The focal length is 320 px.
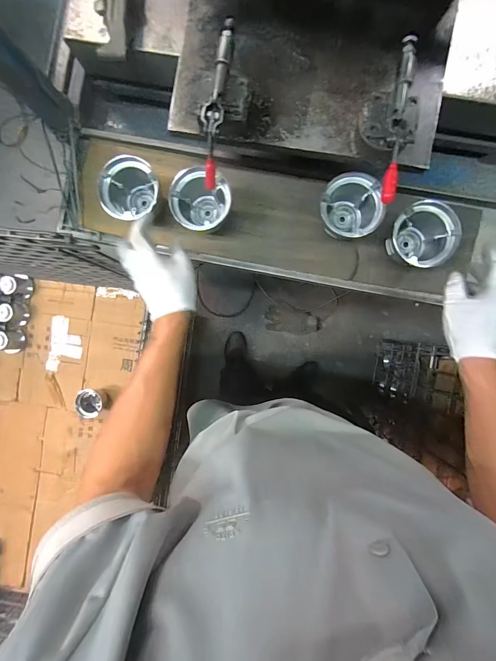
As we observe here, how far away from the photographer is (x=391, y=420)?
1.094m

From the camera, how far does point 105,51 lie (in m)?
0.462

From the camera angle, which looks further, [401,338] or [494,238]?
[401,338]

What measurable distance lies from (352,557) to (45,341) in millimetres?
1251

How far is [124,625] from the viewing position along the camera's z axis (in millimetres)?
155

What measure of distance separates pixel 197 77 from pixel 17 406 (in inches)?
47.95

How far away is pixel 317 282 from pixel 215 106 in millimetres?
298

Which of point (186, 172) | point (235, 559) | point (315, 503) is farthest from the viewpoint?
point (186, 172)

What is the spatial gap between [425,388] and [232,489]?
30.76 inches

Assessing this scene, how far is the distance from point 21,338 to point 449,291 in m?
1.293

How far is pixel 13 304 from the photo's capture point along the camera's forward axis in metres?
1.119

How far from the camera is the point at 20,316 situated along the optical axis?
1.122 m

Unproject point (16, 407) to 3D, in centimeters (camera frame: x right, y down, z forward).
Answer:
(-83.6, 27.9, 115.0)

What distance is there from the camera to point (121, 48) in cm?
46.2

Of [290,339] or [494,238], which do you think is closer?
[494,238]

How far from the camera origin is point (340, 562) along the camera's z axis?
18.6 centimetres

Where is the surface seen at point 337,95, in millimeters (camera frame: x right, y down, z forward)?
(118, -309, 420)

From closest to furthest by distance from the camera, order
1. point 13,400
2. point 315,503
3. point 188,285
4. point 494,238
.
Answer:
point 315,503 → point 188,285 → point 494,238 → point 13,400

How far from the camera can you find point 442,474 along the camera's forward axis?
0.753 meters

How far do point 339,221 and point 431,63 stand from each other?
22.4 centimetres

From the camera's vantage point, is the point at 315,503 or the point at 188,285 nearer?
the point at 315,503

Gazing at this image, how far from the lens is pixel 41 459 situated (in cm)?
116.0

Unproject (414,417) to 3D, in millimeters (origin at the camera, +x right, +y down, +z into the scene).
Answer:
(481, 251, 921)
